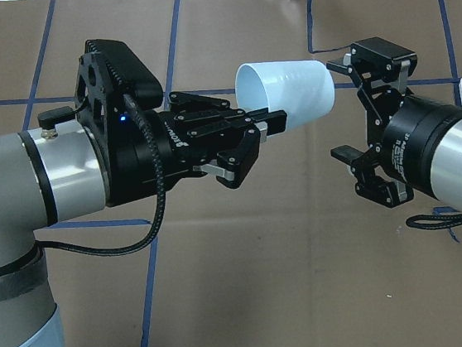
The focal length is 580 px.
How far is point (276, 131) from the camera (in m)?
0.553
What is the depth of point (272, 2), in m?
1.064
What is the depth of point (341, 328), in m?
0.809
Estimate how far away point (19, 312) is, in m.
0.444
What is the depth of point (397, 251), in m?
0.853
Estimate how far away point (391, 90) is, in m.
0.493
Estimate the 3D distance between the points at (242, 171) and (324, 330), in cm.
37.0
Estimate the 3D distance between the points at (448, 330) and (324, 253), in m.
0.207
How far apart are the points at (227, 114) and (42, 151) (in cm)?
17.2
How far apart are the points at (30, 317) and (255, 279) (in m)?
0.418
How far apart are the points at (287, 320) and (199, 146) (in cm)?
39.0
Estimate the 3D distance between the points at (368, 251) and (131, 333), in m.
0.362
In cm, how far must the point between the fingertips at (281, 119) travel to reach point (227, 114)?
5.6
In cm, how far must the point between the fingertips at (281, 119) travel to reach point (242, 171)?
9.0
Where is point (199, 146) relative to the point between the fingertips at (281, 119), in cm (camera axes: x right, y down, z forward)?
-6.8, 3.5, -7.0
